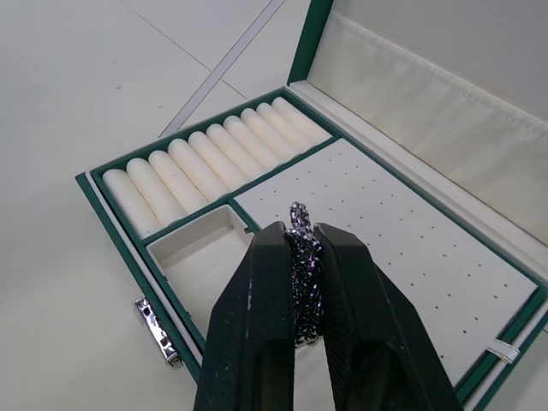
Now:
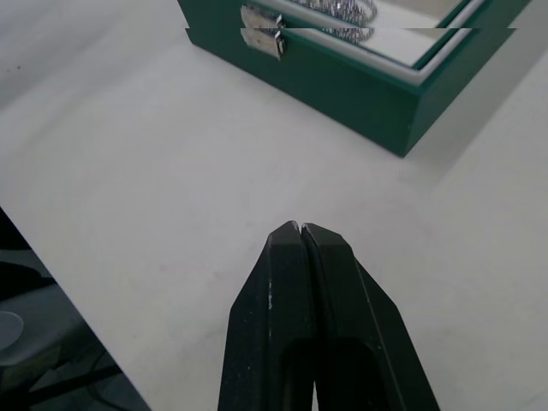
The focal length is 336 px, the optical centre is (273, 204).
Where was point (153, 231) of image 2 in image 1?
out of view
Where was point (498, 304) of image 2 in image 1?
out of view
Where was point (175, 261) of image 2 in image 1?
out of view
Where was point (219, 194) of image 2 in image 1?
out of view
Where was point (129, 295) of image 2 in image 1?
out of view
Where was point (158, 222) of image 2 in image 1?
out of view
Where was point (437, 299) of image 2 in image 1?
out of view
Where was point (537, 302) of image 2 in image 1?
out of view
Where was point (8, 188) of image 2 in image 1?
out of view
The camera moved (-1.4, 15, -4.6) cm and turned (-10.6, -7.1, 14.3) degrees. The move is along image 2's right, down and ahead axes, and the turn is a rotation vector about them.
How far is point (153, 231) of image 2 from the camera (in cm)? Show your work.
Match in image 1: out of view, so can't triangulate
Estimated depth ≈ 21.6 cm
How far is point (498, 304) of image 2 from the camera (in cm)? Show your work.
Match in image 1: out of view, so can't triangulate
Estimated depth ≈ 15.6 cm
